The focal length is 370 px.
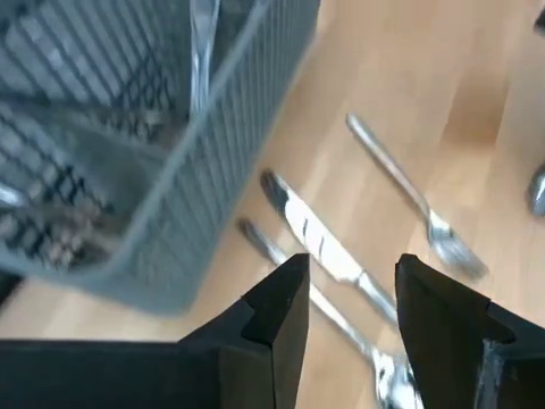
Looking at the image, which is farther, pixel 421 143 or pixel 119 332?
pixel 421 143

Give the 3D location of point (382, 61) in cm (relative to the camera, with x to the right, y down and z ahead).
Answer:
(10.7, -13.9, 35.1)

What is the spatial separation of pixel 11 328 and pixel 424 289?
27.6 cm

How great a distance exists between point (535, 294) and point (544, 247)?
0.138 ft

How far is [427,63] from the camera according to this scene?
0.350 m

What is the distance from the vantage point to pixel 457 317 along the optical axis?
0.063 metres

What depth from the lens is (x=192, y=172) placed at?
171 mm

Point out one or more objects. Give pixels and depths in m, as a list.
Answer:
- fork (442, 233): 0.276 m

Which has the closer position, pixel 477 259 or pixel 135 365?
pixel 135 365

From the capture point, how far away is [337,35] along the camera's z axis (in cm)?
36.5

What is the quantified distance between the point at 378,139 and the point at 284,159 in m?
0.085

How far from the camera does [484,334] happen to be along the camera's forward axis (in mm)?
57

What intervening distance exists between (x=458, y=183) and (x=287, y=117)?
156 millimetres

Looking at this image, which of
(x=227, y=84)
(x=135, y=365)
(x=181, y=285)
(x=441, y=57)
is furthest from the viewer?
(x=441, y=57)

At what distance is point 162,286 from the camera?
19.2cm

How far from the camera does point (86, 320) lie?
25.5 centimetres

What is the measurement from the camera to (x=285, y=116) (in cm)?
32.4

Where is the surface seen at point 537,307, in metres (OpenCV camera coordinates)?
(0.197, 0.077, 0.253)
